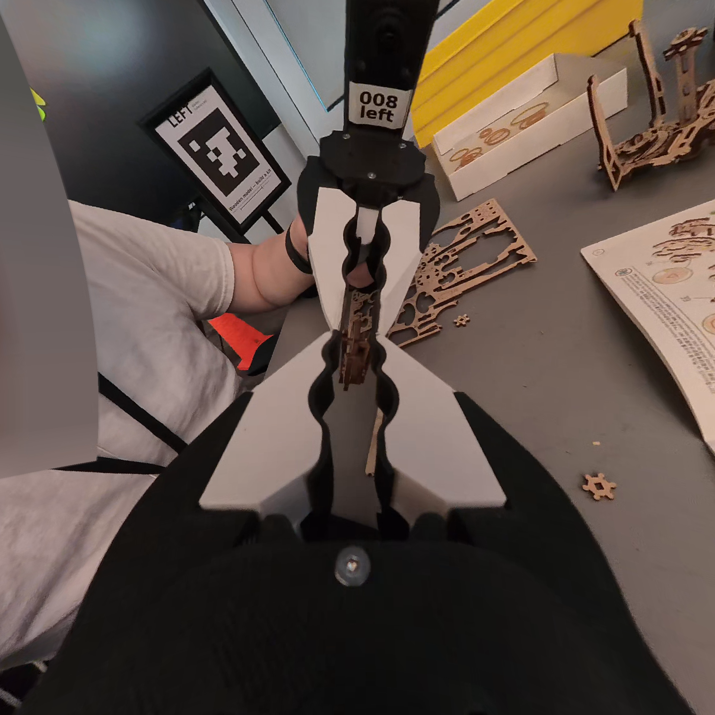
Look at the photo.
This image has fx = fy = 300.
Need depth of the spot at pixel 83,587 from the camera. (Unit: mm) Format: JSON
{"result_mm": 239}
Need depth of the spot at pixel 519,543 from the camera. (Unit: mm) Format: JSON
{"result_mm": 57}
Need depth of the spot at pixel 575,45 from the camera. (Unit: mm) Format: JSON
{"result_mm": 386}
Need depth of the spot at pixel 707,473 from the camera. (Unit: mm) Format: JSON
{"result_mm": 120}
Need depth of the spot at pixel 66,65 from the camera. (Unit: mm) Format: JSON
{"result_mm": 1165}
